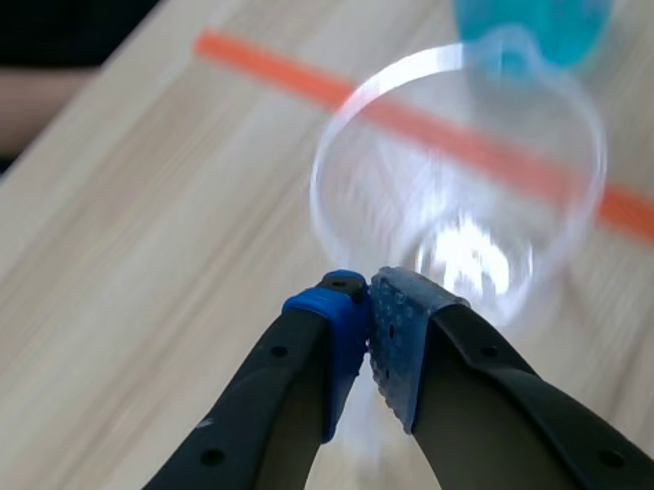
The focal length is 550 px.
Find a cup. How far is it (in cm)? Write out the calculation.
Pixel: (457, 170)
Edge pixels: (336, 113), (593, 210)
Span in the image = √((593 − 336)² + (210 − 113)²) = 275 px
Physical span ≈ 14.4 cm
Distance = focal length × physical span / span in the image = 550 × 14.4 / 275 = 28.8 cm
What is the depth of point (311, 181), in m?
0.29
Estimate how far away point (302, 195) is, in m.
0.30
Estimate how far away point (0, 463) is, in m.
0.29
